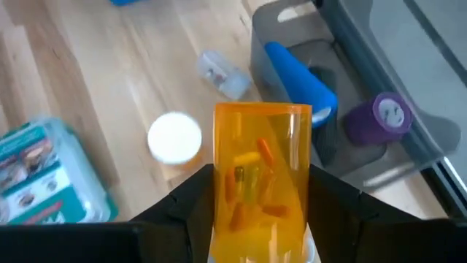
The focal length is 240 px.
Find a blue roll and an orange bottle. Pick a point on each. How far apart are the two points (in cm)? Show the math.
Blue roll: at (300, 82), depth ≈ 22.5 cm
Orange bottle: at (261, 172), depth ≈ 8.2 cm
Gap in the image plane ≈ 7.9 cm
Depth gap = 22.5 - 8.2 = 14.3 cm
Distance = √(gap in the image plane² + depth gap²) = √(7.9² + 14.3²) = 16.3 cm
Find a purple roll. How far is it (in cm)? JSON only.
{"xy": [379, 116], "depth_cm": 23.6}
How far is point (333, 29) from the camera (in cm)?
31.1
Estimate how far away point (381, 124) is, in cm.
23.3
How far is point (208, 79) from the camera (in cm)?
28.9
